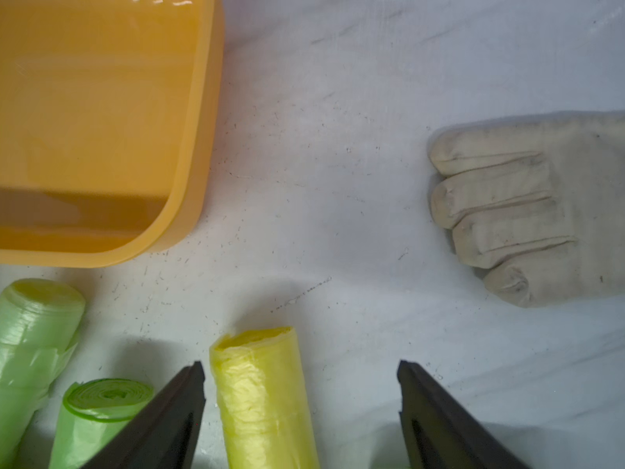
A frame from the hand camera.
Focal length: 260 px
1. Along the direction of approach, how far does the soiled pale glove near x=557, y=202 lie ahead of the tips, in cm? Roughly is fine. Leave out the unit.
14
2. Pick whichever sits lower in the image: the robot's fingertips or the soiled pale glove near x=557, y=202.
the robot's fingertips
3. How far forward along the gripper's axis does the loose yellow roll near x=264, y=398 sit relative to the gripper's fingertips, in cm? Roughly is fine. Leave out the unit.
3
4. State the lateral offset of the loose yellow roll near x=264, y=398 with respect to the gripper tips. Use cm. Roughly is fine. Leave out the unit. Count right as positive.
-2
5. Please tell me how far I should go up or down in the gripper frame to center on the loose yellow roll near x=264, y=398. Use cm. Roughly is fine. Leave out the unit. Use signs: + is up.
-6
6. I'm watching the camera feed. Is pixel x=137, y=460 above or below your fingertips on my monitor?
below
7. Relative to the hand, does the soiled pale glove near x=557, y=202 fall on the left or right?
right
